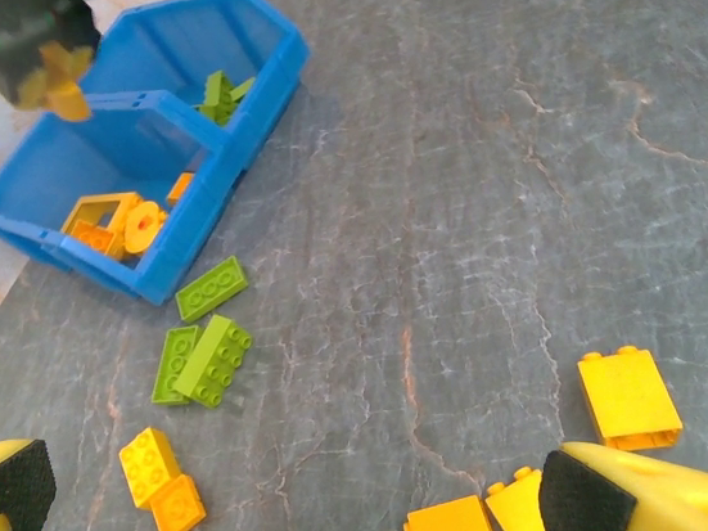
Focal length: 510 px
The lime green brick at pixel (224, 282): left or right of the hand?
Left.
Would the hand remain short of the lime green brick at pixel (224, 282) following a 100 mm forward move along its axis?
Yes.
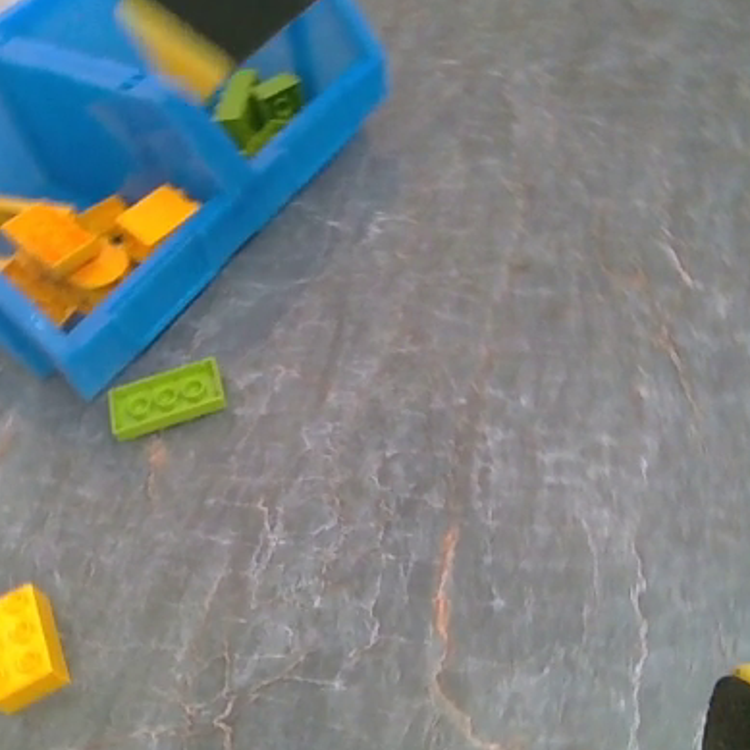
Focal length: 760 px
The lime green brick at pixel (166, 400): left or right of the hand?
Left.
Would the hand remain short of the lime green brick at pixel (166, 400) following a 600 mm forward move along its axis?
No.
